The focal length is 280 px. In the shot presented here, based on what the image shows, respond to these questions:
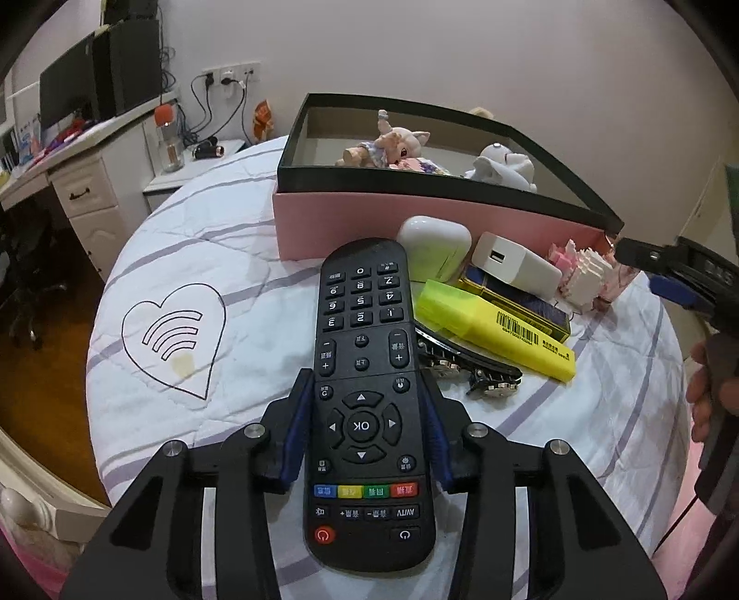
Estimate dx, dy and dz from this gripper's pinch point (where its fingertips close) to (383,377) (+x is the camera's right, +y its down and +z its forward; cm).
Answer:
(0.8, -0.7, -2.8)

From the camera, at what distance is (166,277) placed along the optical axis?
141 millimetres

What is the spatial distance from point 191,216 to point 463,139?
0.337 m

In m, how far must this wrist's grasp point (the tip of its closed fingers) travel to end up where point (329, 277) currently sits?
0.052

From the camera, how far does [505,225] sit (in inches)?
6.34

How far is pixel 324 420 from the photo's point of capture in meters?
0.098

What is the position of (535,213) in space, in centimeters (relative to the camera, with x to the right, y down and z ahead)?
(11.3, -5.9, 15.4)

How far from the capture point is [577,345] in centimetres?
14.7

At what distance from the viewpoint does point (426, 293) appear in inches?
5.63

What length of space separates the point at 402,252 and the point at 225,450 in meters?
0.116

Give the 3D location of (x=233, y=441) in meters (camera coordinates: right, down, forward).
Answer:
(-0.036, 0.039, 0.068)

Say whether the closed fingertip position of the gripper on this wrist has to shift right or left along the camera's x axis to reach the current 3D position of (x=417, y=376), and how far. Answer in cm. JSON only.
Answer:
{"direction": "right", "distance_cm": 2.0}

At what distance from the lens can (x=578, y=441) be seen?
0.344 feet

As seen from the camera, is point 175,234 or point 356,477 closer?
point 356,477

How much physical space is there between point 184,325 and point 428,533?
0.139 metres

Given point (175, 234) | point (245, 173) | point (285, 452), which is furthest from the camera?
point (245, 173)

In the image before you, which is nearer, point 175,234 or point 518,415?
point 518,415

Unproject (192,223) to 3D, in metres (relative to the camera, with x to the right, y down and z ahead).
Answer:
(-0.123, -0.059, 0.175)

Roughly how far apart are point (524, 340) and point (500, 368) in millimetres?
28

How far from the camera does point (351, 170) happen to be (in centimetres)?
13.1

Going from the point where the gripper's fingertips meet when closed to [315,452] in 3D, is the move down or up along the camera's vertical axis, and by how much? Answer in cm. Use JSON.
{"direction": "down", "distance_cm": 1.8}

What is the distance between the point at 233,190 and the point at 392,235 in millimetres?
142

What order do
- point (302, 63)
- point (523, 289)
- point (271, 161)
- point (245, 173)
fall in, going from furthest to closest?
1. point (302, 63)
2. point (271, 161)
3. point (245, 173)
4. point (523, 289)

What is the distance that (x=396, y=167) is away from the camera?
20.0 cm

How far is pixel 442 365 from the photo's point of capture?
0.119 m

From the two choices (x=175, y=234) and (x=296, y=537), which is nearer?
(x=296, y=537)

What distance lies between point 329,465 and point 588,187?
314mm
